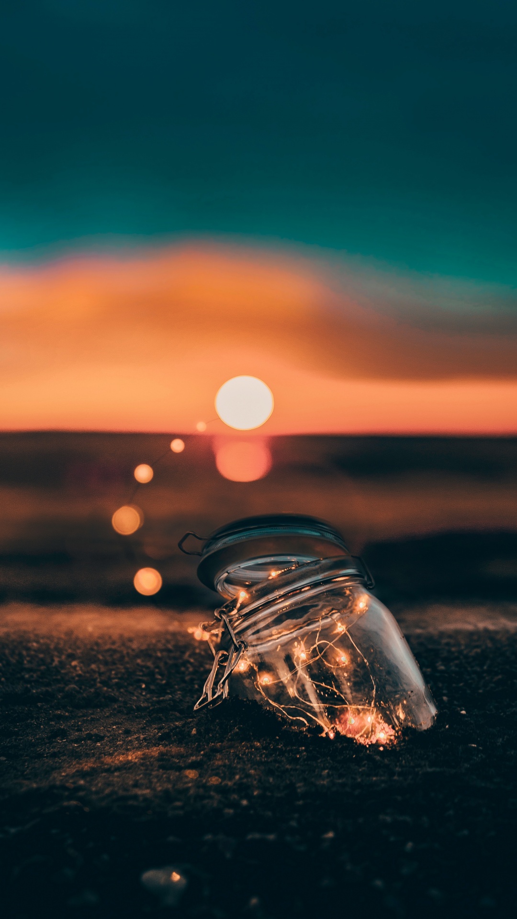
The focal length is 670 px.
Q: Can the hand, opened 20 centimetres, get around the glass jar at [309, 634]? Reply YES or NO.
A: YES
